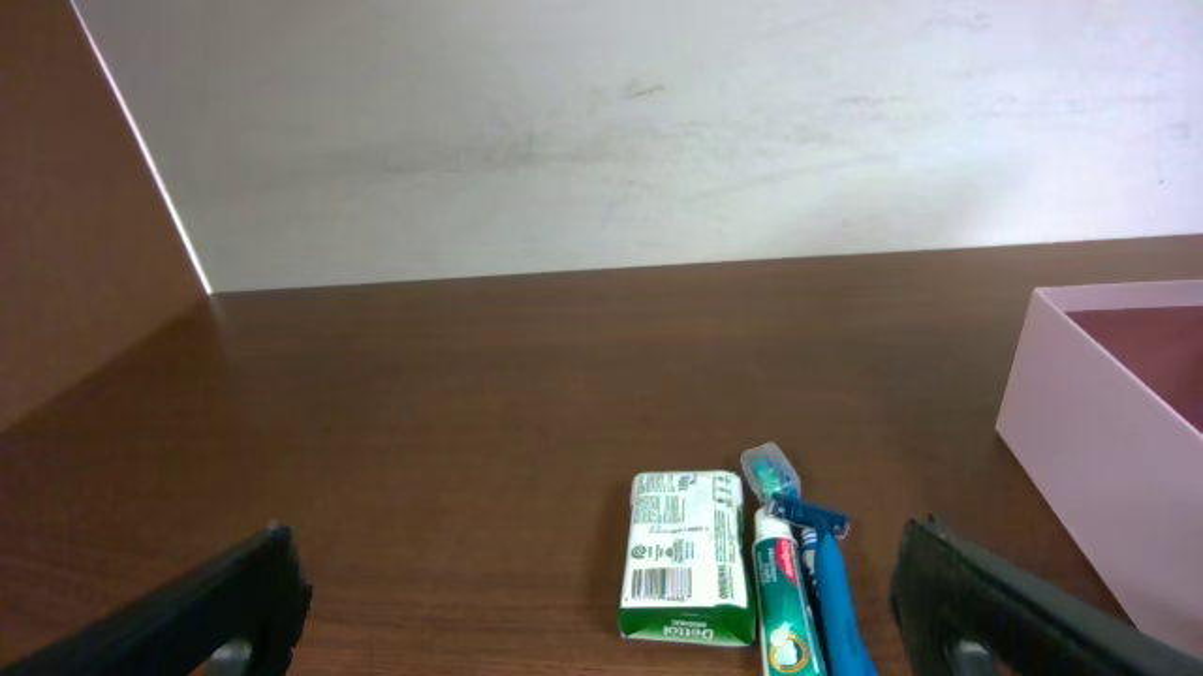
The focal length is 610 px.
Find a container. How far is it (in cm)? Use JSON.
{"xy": [1109, 423], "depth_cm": 25.7}
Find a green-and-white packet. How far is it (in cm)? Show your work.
Location: (687, 560)
Edges: (626, 558), (743, 558)
Apparent size = 743 - 626 = 117 px
Physical size ~ 5.1 cm
Depth = focal length * physical size / apparent size = 610 * 5.1 / 117 = 26.6 cm
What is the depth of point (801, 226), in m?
0.589
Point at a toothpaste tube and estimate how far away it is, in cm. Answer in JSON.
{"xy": [786, 605], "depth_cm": 25.3}
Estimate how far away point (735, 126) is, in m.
0.549
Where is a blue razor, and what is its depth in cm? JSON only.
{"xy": [829, 583], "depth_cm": 25.9}
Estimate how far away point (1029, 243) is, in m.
0.575
